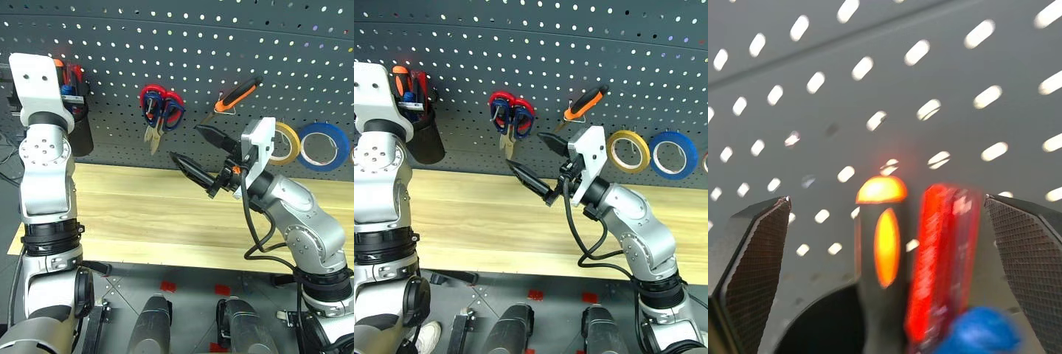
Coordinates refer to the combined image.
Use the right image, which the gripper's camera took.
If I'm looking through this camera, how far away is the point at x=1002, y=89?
13.2 cm
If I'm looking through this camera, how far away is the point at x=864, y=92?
14.5 cm
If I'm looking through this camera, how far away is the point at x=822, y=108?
15.1 cm
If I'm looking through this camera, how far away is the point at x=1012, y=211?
8.9 cm
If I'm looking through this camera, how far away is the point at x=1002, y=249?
9.6 cm
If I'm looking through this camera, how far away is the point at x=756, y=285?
6.8 cm
